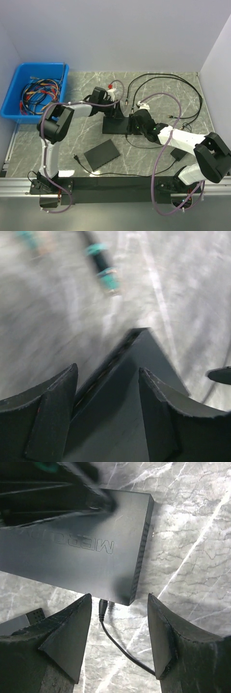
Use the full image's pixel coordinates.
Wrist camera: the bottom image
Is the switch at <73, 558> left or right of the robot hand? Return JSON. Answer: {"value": "left"}
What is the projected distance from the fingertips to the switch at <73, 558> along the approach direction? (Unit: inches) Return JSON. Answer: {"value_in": 1.9}
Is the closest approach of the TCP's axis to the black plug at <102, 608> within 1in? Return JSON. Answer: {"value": false}
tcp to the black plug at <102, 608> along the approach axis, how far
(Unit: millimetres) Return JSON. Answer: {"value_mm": 19}
